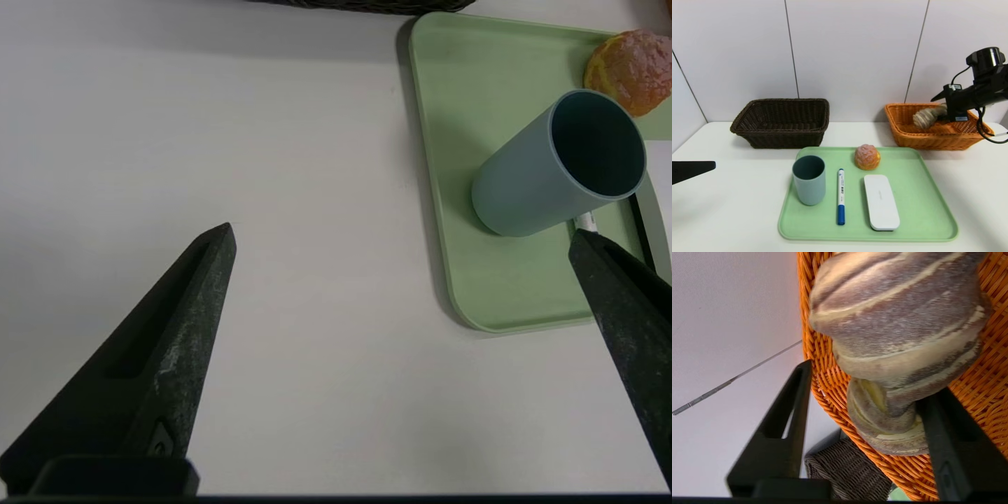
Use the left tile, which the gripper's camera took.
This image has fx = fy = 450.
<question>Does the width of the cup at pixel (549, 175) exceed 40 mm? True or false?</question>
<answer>True</answer>
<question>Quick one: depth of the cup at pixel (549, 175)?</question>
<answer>264 mm</answer>
